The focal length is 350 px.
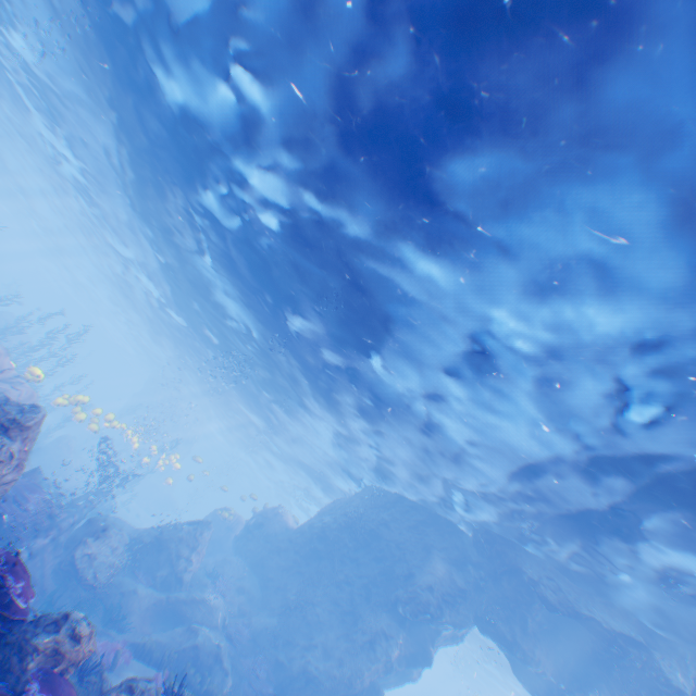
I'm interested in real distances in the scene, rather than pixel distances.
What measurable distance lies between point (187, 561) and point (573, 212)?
2008cm

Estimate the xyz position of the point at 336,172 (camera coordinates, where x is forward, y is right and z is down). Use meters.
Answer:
(8.71, -0.29, -4.40)

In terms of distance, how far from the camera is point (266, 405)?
86.4 ft

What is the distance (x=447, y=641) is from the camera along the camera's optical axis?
17.8m

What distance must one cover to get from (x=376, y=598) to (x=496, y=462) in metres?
10.2

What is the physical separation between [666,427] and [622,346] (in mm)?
2196

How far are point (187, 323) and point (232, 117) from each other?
63.6ft

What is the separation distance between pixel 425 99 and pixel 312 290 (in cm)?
732

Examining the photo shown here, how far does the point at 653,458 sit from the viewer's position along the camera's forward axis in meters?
7.99

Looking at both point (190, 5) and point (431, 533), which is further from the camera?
point (431, 533)

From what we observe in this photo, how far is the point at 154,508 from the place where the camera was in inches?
1699

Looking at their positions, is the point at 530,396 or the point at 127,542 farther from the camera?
the point at 127,542

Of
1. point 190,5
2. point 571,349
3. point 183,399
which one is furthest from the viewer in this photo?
point 183,399

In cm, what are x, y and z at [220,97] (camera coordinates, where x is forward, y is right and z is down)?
(967, -355, -697)

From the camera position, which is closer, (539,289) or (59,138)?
(539,289)

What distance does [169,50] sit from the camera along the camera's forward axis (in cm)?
982

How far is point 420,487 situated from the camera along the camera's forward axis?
17516 millimetres

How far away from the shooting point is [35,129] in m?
21.3

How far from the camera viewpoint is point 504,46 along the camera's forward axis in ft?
17.3

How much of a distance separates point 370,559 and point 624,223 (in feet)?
61.0

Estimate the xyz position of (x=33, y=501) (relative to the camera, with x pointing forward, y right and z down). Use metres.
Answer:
(12.02, -10.87, 5.31)

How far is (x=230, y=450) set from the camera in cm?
5950

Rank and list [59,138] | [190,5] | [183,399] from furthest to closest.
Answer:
[183,399], [59,138], [190,5]
